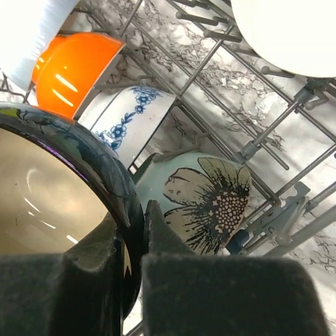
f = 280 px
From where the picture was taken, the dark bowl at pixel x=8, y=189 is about 15.6 cm away.
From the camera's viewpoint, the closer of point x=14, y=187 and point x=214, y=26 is point x=14, y=187.
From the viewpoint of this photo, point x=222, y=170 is 19.5 cm away.
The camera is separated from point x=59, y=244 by 16.5 cm.
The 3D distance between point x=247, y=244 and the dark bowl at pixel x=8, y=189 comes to 15.5 cm.
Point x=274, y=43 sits 17.6 cm from the camera.
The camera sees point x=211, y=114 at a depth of 30.1 cm.
